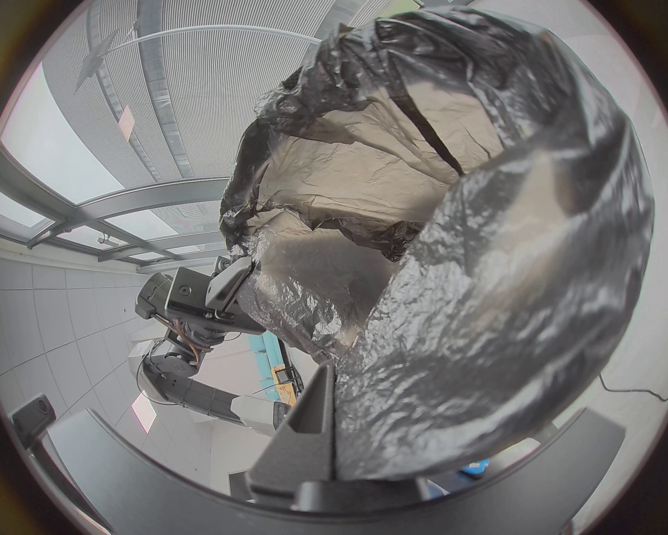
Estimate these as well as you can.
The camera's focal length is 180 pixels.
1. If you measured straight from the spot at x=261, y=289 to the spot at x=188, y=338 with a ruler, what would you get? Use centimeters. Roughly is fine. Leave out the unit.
14
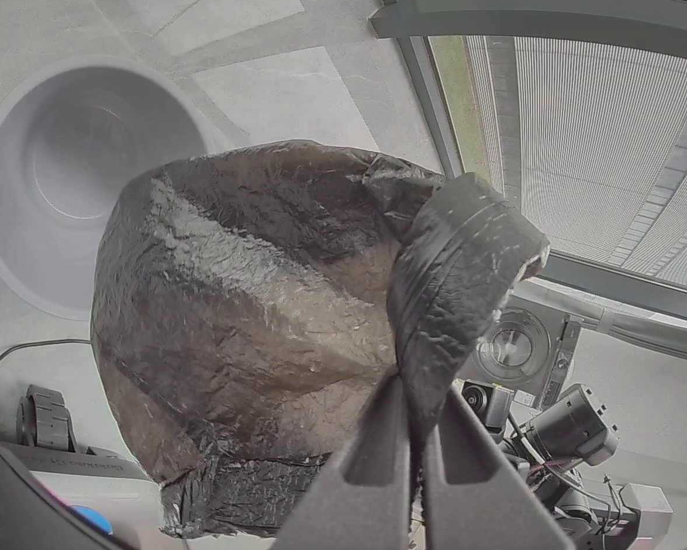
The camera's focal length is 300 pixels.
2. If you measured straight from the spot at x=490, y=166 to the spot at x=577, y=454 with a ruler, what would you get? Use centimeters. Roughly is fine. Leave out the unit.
122
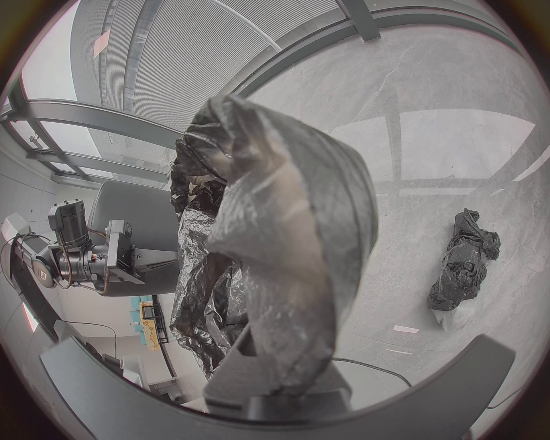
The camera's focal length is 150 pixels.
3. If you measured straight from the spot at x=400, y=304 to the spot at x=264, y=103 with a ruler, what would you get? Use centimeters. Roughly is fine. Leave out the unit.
82
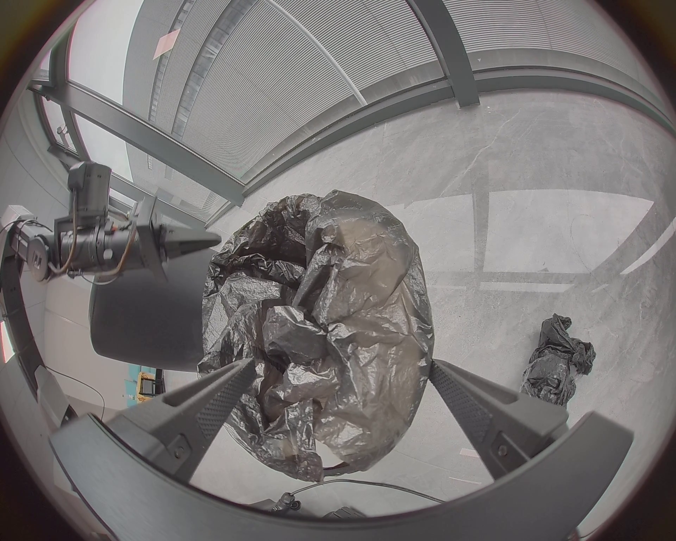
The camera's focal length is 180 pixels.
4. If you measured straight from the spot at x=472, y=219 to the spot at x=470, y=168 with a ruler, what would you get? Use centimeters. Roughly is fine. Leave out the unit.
14
